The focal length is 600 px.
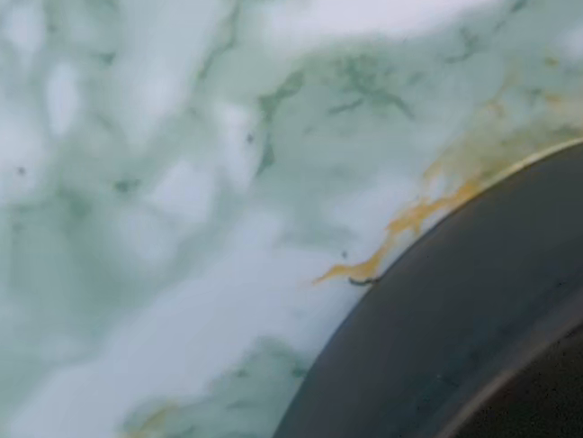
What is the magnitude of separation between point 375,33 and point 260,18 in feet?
0.053

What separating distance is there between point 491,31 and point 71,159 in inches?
2.40

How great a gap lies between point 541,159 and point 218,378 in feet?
0.190

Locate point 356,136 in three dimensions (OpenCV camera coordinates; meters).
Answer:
(0.010, -0.011, 0.088)

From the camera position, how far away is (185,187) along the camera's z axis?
8.6cm

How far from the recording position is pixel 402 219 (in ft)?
0.299

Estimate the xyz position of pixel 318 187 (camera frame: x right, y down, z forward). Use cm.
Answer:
(0.4, -0.4, 8.9)

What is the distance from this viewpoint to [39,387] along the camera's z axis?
8.8cm

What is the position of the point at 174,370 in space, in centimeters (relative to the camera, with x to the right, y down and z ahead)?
(-1.7, 2.2, 9.0)

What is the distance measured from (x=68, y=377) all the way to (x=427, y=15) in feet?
0.232

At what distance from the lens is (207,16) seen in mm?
83

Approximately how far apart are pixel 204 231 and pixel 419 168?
33 mm

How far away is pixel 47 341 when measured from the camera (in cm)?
8.7

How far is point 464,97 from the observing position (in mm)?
90

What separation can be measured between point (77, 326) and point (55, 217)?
0.015m

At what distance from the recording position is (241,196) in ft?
0.287

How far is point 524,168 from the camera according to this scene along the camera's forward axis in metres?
0.092

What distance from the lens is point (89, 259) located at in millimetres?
86
